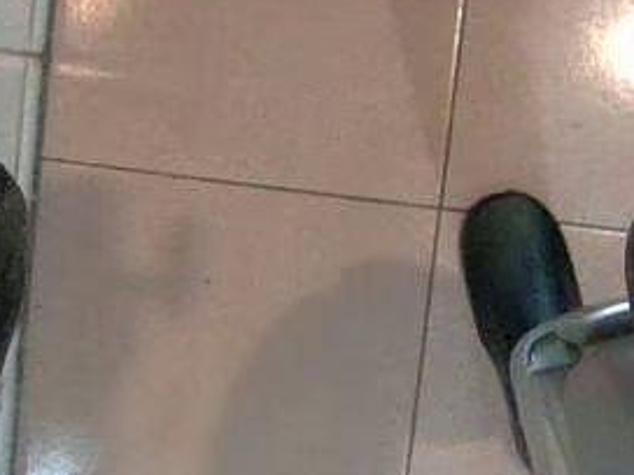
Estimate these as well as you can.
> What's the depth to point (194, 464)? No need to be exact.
71cm
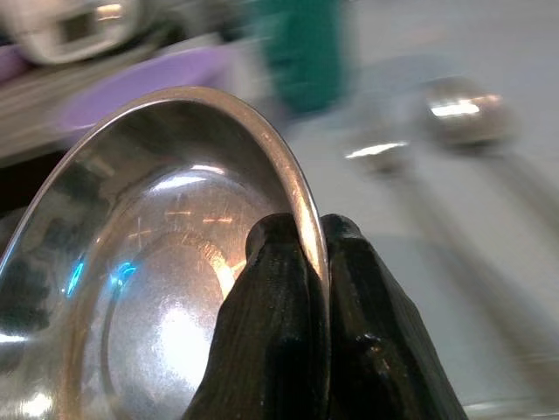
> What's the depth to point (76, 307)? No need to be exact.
16cm
